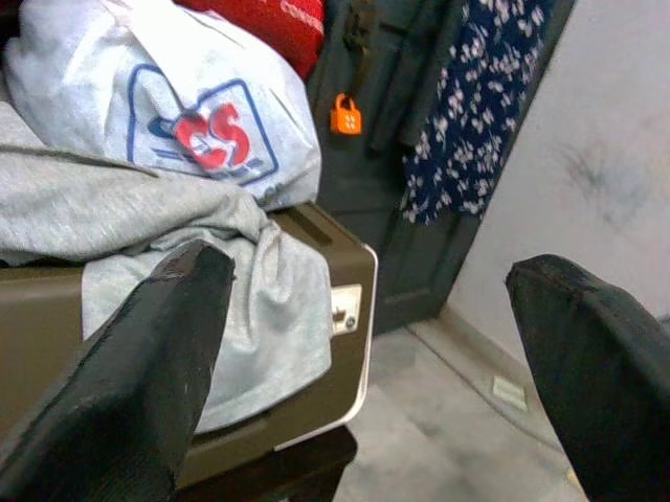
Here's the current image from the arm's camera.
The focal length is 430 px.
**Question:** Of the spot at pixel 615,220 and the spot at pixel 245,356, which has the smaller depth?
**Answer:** spot at pixel 245,356

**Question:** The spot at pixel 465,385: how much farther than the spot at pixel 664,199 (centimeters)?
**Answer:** 25

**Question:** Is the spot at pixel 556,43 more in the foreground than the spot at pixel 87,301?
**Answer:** No

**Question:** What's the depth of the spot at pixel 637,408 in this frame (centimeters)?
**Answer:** 6

